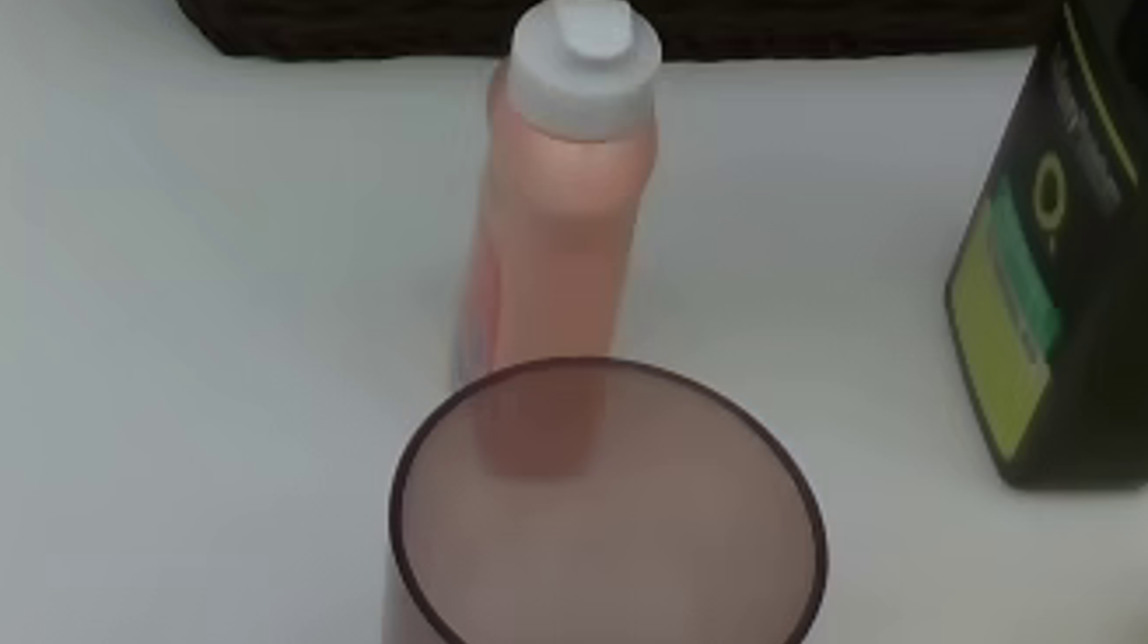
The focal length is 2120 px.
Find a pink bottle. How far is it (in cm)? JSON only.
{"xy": [575, 89], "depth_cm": 38.9}
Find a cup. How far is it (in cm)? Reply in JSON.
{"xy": [607, 596], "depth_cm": 37.1}
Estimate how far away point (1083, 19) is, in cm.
41.5
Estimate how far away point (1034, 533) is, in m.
0.472
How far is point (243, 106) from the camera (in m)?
0.556
